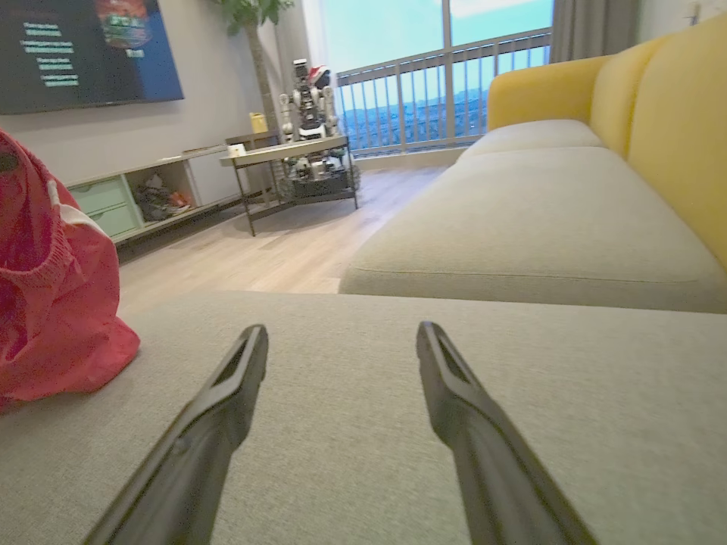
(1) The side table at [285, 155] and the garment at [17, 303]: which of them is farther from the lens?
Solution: The side table.
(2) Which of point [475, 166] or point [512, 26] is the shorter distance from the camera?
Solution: Point [475, 166].
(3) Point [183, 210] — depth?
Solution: ~2.5 meters.
